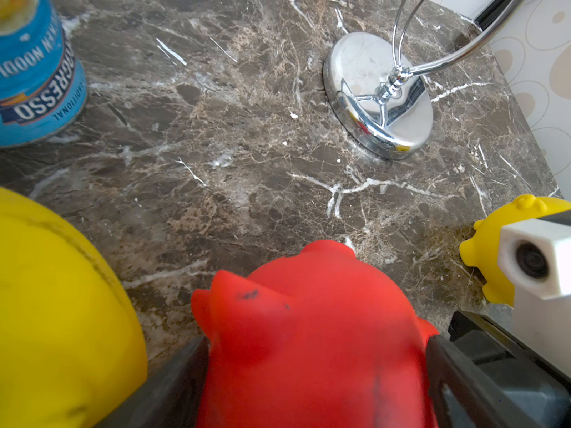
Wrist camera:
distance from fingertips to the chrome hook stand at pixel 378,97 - 0.238 m
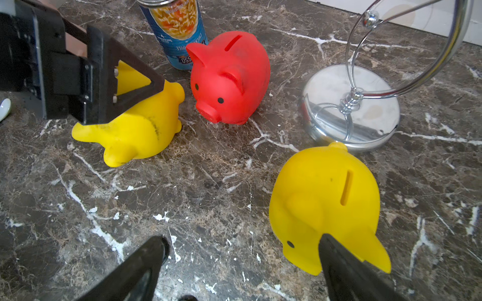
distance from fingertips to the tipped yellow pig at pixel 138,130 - 0.176 m
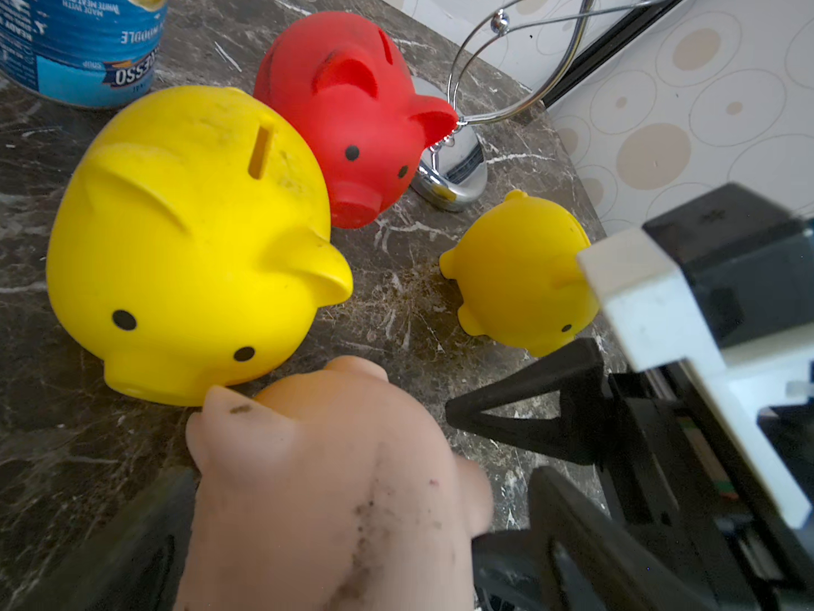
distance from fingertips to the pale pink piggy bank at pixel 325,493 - 0.020 m
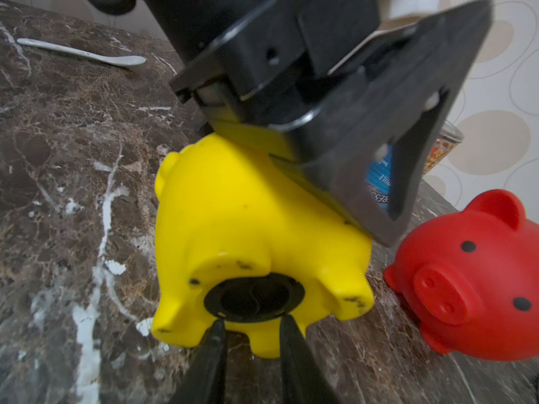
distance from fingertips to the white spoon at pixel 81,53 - 0.348 m
